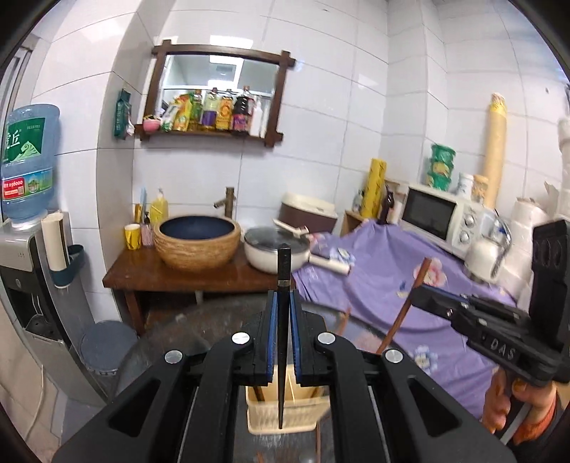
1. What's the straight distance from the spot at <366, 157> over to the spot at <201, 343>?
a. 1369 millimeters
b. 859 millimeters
a. 1369 millimeters
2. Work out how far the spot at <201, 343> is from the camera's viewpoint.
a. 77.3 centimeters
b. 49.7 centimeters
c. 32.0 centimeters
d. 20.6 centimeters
b. 49.7 centimeters
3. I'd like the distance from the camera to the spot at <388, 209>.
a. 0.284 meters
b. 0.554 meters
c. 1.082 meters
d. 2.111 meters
c. 1.082 meters
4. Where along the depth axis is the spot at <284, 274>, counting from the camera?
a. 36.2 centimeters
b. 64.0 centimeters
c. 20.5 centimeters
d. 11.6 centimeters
d. 11.6 centimeters
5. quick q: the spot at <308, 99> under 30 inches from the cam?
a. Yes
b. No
b. No
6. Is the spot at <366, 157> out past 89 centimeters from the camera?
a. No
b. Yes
b. Yes
